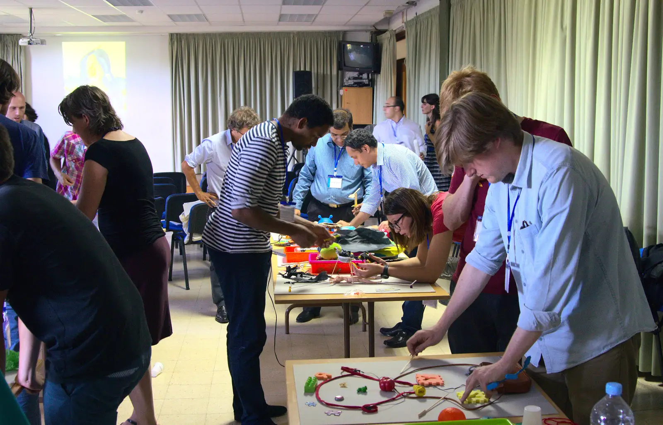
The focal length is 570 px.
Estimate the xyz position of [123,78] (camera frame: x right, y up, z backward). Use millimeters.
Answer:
(-3646, 2352, -10000)

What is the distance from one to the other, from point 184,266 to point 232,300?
2.89m

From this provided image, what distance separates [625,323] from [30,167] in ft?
7.39

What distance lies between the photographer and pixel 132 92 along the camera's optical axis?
33.0 ft

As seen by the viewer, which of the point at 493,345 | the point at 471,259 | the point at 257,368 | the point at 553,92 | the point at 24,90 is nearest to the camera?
the point at 471,259

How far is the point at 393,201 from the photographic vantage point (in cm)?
291

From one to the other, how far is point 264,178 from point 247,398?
39.1 inches

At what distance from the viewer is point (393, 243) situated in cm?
337

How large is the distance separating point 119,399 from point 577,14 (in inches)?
145

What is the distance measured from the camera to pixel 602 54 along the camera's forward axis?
3510mm

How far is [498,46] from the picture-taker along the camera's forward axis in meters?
5.34

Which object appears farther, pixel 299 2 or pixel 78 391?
pixel 299 2

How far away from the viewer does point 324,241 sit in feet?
8.68

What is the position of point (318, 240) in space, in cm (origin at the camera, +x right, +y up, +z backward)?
(-6, -13, -260)

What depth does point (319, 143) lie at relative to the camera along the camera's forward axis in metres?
4.77

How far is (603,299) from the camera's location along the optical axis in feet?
4.25

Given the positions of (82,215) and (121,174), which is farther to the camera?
(121,174)

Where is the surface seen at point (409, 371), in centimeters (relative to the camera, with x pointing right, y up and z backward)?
(21, -43, -156)

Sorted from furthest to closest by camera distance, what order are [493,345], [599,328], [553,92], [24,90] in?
[24,90]
[553,92]
[493,345]
[599,328]

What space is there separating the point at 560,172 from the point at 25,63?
10806mm

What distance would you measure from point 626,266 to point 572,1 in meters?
3.15

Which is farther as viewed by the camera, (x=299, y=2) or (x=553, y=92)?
(x=299, y=2)

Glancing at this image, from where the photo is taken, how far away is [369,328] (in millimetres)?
3004
